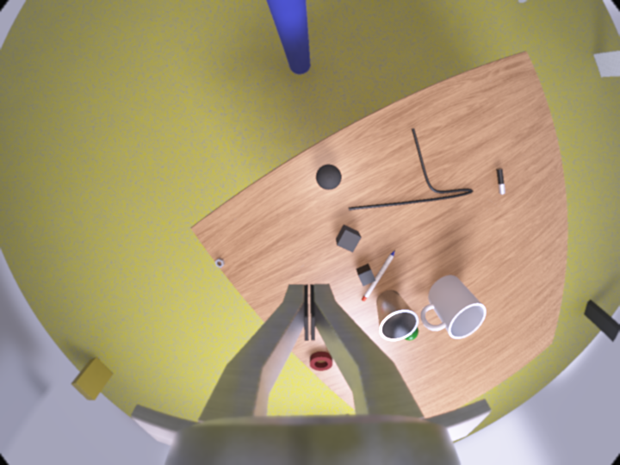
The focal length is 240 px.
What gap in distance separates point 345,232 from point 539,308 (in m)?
0.723

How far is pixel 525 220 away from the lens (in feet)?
1.249

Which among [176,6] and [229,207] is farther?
[176,6]

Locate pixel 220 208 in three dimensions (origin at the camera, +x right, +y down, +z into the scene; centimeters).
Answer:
(-15.8, -4.2, 39.3)

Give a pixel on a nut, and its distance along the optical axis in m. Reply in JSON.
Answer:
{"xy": [218, 263], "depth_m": 0.425}

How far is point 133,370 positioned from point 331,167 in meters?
2.662

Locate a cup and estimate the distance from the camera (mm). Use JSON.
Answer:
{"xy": [399, 320], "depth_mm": 417}

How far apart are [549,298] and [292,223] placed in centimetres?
83.6

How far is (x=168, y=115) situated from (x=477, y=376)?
1.679 metres

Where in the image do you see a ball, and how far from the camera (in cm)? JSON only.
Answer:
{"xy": [328, 176], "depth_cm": 33.3}

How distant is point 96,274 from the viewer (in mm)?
1233

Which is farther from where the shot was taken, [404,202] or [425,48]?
[425,48]

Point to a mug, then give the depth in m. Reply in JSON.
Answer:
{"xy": [452, 303], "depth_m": 0.360}

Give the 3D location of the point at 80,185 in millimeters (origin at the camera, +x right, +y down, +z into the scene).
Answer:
(-1507, -308, 1010)

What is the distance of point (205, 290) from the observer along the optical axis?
1.211 metres

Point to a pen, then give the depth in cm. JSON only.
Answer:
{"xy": [378, 275], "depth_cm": 42.1}

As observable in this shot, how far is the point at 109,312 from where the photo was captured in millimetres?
1352

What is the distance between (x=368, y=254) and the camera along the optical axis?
1.362 ft

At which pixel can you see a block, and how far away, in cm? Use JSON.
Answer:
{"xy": [348, 238], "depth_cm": 37.4}

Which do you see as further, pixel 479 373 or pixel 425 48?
pixel 425 48

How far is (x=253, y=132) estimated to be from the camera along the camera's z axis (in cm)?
93.3

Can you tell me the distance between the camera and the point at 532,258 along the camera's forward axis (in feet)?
1.353

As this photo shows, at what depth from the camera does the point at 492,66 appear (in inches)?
11.01
